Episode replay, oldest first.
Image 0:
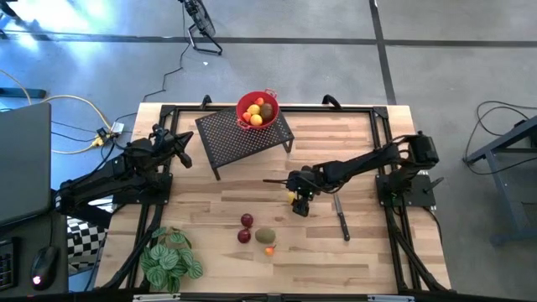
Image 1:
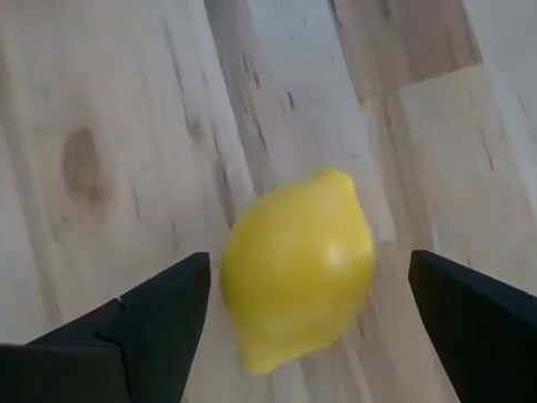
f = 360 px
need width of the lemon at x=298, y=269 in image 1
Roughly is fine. 46 millimetres
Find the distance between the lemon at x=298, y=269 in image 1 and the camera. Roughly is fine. 95 millimetres
